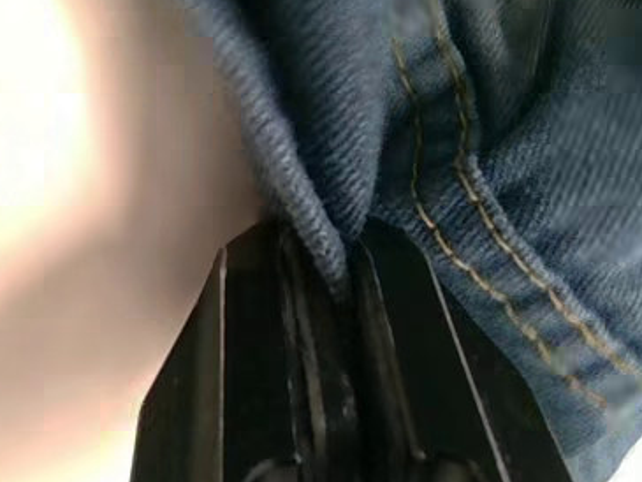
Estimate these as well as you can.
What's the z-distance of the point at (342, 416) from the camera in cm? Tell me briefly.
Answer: It's roughly 7 centimetres from the lens.
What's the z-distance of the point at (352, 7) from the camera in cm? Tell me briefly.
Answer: It's roughly 7 centimetres from the lens.
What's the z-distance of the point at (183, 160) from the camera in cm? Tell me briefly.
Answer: It's roughly 9 centimetres from the lens.
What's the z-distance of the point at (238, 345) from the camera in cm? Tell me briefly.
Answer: It's roughly 7 centimetres from the lens.
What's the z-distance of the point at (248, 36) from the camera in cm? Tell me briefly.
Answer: It's roughly 7 centimetres from the lens.
